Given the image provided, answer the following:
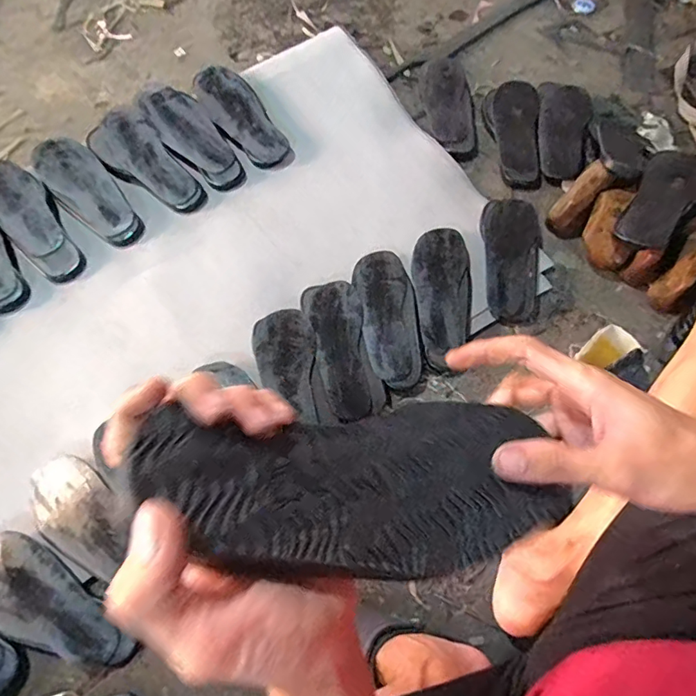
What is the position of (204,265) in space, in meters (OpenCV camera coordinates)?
(-0.247, -0.142, 0.827)

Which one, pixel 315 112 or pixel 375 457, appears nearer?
pixel 375 457

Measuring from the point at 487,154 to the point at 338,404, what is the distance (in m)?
0.60

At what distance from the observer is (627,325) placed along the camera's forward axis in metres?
0.81

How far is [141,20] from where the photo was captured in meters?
1.11

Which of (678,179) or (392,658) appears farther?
(678,179)

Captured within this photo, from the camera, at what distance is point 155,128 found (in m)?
0.91

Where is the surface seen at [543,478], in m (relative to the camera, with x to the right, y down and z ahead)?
(0.113, 0.076, 0.279)

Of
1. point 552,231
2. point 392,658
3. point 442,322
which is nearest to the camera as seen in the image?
point 392,658

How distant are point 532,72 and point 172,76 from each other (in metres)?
0.79

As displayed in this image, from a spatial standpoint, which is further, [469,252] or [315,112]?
[315,112]

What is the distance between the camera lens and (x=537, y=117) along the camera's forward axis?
38.88 inches

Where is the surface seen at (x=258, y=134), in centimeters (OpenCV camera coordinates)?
(-17.1, -41.0, 92.8)

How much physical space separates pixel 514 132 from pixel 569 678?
918 millimetres

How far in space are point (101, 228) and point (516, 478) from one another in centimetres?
82.0

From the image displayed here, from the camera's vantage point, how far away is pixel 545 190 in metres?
0.90

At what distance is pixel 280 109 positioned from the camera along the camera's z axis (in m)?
0.95

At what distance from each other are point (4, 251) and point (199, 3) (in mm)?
758

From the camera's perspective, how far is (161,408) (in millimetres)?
215

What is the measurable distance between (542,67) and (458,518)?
1.12 m

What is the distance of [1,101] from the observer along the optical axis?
101.8cm

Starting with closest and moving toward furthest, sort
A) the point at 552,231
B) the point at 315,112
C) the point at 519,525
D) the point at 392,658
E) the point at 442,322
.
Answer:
the point at 519,525 → the point at 392,658 → the point at 442,322 → the point at 552,231 → the point at 315,112

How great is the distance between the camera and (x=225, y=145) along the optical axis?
921 millimetres
